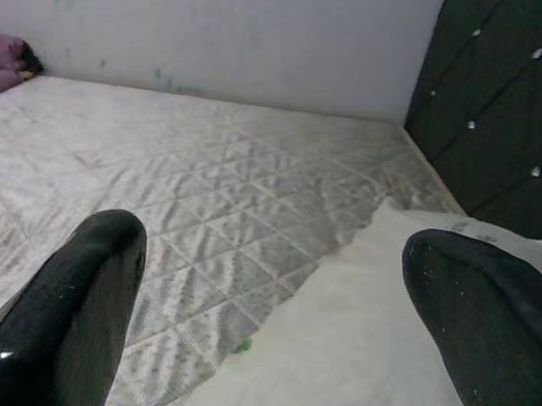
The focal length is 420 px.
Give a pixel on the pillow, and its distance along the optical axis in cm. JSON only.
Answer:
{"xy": [354, 381], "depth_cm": 37.1}

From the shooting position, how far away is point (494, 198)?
882 mm

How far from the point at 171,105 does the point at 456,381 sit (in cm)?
133.5

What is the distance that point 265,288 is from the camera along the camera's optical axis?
678 mm

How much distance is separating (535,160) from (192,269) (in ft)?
2.112

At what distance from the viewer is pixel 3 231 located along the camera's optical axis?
69.6cm

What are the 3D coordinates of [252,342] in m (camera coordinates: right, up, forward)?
(-0.020, -0.153, 0.453)

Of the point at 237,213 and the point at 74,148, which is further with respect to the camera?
the point at 74,148

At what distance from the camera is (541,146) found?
30.35 inches

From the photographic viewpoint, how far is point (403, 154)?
124.4 centimetres

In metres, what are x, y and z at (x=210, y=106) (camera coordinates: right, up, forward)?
(-0.199, 0.313, 1.364)

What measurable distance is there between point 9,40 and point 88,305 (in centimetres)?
155.7

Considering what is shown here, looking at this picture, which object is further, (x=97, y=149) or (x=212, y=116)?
(x=212, y=116)

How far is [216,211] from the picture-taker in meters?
0.847

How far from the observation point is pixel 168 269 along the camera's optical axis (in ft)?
2.230

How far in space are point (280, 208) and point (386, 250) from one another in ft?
1.176

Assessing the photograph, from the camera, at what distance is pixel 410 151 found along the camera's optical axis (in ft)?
4.174

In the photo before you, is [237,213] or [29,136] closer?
[237,213]
